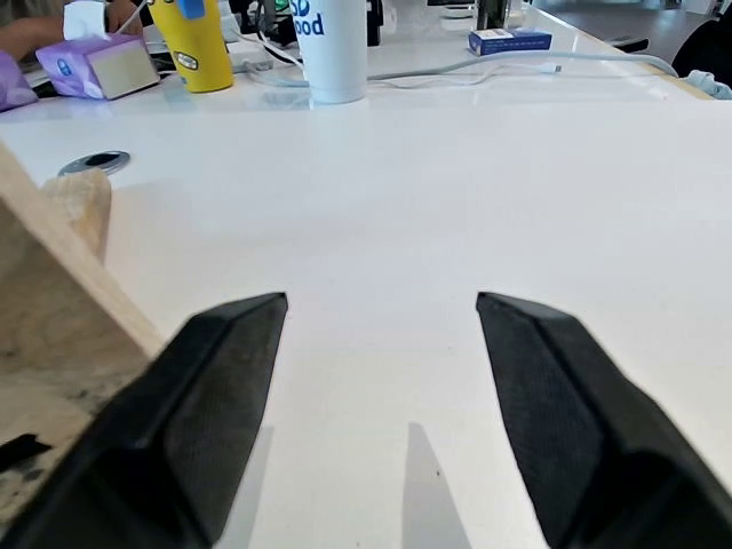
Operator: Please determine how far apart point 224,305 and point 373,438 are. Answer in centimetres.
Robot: Around 8 cm, point to point.
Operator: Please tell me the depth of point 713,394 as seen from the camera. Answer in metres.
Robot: Somewhere near 0.13 m.
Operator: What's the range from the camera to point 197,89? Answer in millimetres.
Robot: Maybe 481 mm.
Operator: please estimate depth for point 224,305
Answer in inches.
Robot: Somewhere near 3 in.
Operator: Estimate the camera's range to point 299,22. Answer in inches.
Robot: 14 in or so.
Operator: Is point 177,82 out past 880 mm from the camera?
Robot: no
